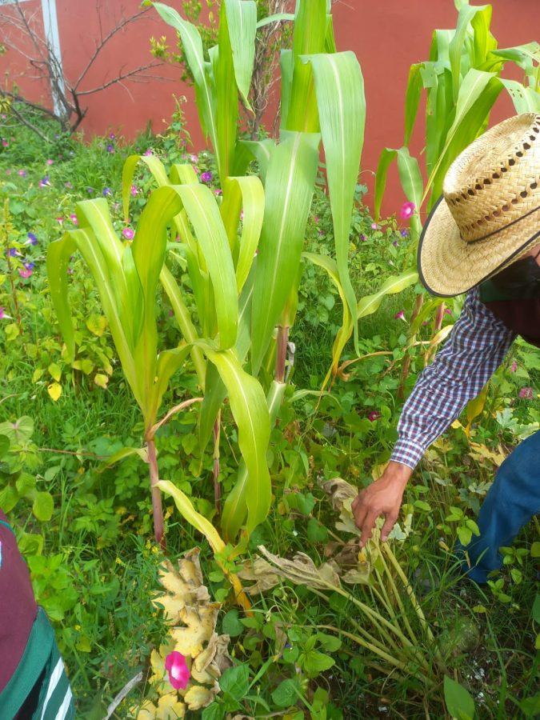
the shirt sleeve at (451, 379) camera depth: 142 centimeters
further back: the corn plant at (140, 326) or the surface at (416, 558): the surface at (416, 558)
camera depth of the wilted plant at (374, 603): 141 centimeters
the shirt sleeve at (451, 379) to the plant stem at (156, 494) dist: 62 centimeters
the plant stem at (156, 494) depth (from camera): 139 centimeters
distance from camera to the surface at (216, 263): 110 centimeters
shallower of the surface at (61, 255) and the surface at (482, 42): the surface at (61, 255)
